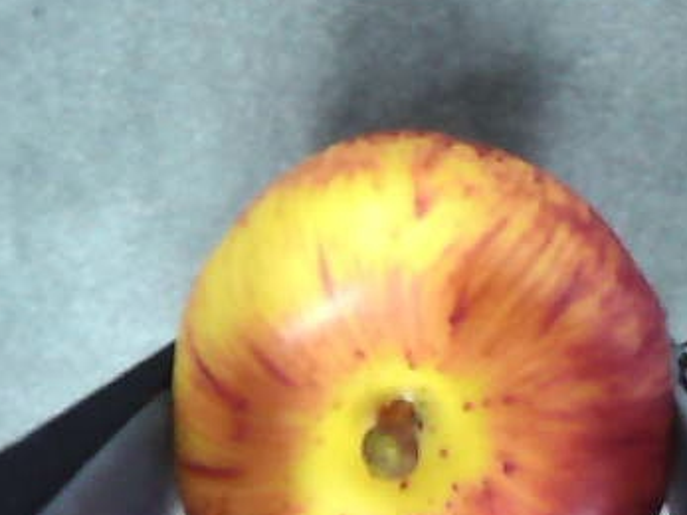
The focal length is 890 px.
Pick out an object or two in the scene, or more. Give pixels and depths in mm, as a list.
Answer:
- apple [426, 385]: 100 mm

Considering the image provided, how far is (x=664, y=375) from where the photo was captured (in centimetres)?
10.6

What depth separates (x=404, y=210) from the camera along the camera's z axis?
10.0 centimetres

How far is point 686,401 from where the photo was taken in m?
0.109

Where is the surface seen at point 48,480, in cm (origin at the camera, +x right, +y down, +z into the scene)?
(-2.9, 2.2, 9.3)

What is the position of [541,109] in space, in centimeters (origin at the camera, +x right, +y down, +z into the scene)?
(3.7, -2.7, 16.1)

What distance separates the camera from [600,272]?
0.101 metres

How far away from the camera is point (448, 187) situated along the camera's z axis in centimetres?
10.1

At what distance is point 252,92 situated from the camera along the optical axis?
0.550 ft

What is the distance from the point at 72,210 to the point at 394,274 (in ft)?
0.316

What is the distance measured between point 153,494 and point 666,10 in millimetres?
118

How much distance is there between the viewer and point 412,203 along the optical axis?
0.100 meters

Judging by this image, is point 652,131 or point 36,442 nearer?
point 36,442

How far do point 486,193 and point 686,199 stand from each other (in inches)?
2.98

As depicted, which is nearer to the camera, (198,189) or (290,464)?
(290,464)

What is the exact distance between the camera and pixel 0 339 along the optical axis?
0.590 feet
